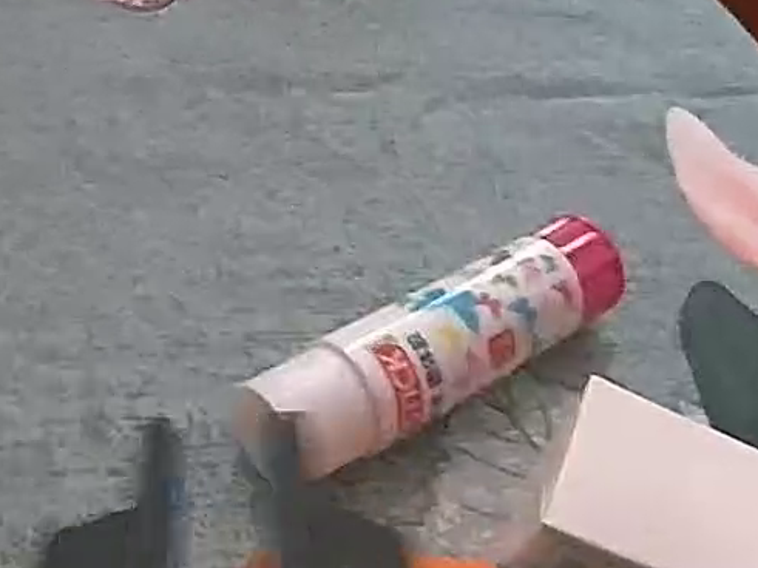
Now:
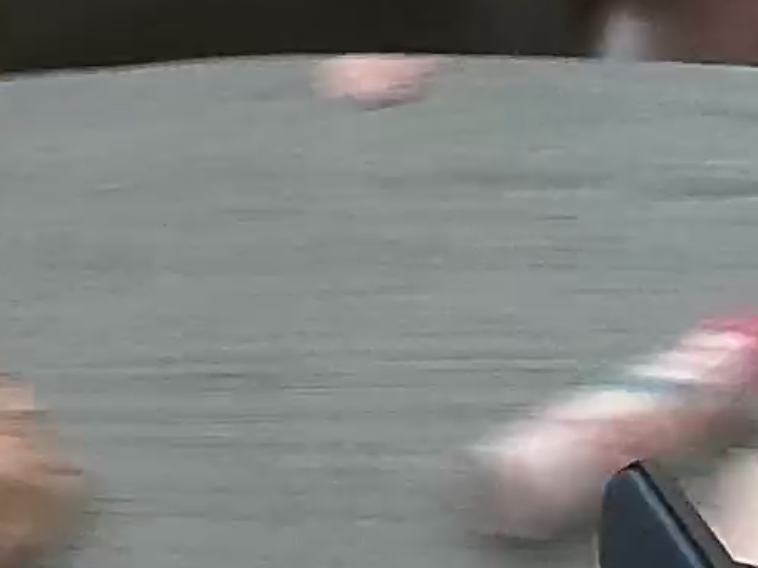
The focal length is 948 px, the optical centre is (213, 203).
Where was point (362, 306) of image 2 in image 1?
[109, 227]
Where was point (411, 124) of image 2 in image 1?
[179, 29]
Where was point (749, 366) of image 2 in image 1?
[564, 281]
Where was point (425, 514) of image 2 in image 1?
[185, 468]
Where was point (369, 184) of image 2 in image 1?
[123, 93]
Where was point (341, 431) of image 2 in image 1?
[83, 372]
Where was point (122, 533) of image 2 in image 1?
out of view
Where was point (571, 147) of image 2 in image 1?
[358, 49]
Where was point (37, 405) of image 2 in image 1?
out of view
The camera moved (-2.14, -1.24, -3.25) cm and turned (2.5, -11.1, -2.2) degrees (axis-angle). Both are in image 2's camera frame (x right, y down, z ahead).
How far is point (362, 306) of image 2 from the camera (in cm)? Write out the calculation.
In image 1: (109, 227)
Lens distortion: small
Corrected for the turn = (109, 227) rotated by (-2.5, 11.1, 2.2) degrees = (292, 268)
Parallax in x = 292 − 362 = -70 px
Pixels from centre = 292 − 213 = 79 px
Depth = (focal length × move right − pixels from centre × move ahead) ÷ parallax = (948 × (-2.14) − 79 × (-3.25)) ÷ (-70) = (-2028.72 − (-256.75)) ÷ (-70) = -1771.97 ÷ (-70) = 25.3 cm
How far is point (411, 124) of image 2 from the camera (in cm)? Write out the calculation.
In image 1: (179, 29)
Lens distortion: small
Corrected for the turn = (179, 29) rotated by (-2.5, 11.1, 2.2) degrees = (369, 72)
Parallax in y = 72 − 124 = -52 px
Pixels from centre = 72 − 203 = -131 px
Depth = (focal length × move down − pixels from centre × move ahead) ÷ parallax = (948 × (-1.24) − (-131) × (-3.25)) ÷ (-52) = (-1175.52 − 425.75) ÷ (-52) = -1601.27 ÷ (-52) = 30.8 cm
